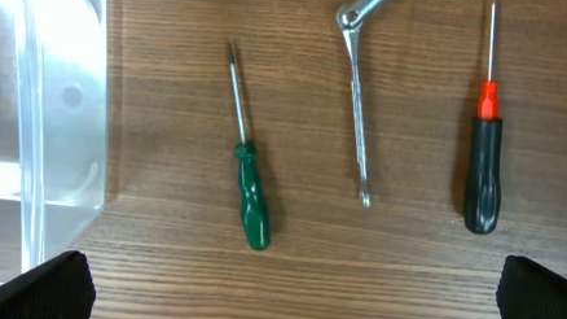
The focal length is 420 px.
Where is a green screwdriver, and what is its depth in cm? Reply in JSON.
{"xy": [253, 208], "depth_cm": 27.5}
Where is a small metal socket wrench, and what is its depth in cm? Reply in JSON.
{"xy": [354, 12], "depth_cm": 25.7}
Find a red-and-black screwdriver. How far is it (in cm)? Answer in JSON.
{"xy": [483, 192], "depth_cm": 26.4}
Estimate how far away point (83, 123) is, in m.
0.282
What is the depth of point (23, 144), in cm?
18.8
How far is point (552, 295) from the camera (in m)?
0.076
